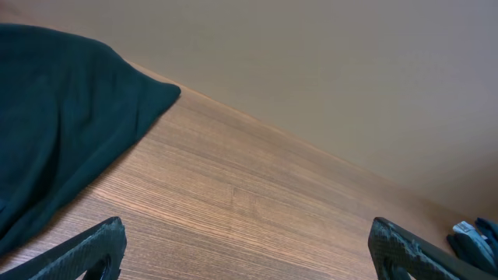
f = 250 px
Query: Where does the dark garment near (82, 104) sit, left or right, with respect to the gripper? Format: JSON
Result: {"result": "left"}
Query: How far should I advance the hand so its fingertips are level with the dark garment near (82, 104) (centimetres)? Format: JSON
Result: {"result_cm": 25.5}
